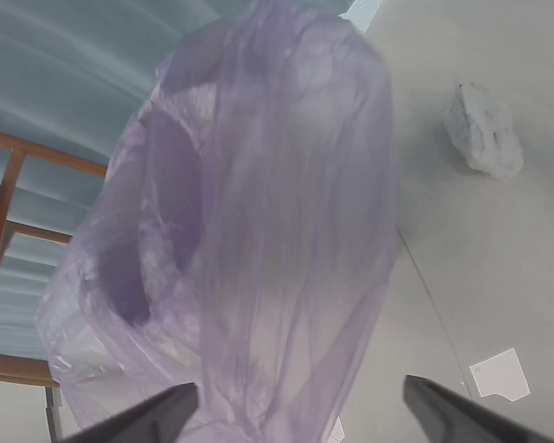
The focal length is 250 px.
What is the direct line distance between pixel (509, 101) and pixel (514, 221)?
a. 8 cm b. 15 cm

b

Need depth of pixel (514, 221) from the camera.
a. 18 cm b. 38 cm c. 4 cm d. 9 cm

a

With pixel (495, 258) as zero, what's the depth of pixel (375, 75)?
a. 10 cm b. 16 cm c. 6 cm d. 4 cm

b

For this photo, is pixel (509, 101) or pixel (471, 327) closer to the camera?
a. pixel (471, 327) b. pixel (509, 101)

a

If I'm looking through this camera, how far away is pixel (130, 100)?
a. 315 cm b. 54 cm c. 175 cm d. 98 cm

b

